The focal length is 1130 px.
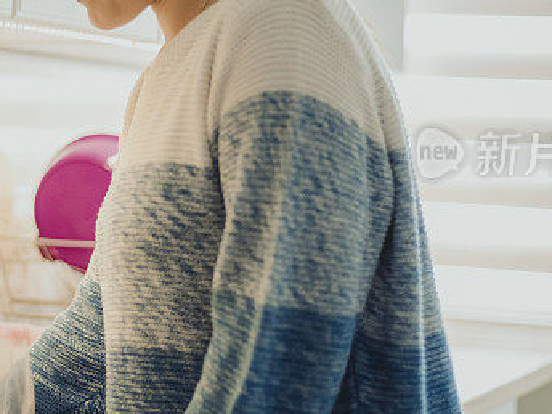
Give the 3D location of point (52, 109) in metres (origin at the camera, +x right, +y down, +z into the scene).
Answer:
(-0.43, -0.19, 2.15)

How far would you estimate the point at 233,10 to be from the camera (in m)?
0.86

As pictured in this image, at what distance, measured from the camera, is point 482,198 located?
9.30 ft

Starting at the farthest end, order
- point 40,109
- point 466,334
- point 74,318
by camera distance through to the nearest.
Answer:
point 466,334, point 40,109, point 74,318

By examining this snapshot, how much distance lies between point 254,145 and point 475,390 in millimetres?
1358

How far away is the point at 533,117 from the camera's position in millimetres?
2818

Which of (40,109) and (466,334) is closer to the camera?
(40,109)

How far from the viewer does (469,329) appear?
281 centimetres

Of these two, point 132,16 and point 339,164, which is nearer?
point 339,164

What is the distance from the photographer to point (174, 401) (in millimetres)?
875

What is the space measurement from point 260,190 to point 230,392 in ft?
0.46

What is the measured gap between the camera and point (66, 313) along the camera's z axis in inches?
46.7

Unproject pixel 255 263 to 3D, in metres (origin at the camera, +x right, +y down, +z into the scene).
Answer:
(-0.01, 0.04, 0.79)

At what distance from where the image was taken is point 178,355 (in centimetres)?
87

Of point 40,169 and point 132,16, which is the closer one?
point 132,16

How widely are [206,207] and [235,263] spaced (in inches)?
2.7

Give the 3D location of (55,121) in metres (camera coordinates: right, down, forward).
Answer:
(-0.43, -0.17, 2.16)

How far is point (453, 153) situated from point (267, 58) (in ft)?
6.85

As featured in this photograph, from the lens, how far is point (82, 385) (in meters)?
1.16

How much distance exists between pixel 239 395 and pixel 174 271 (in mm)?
132

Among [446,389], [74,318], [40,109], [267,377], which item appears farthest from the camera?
[40,109]

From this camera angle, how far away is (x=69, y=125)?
221cm

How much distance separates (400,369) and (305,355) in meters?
0.10
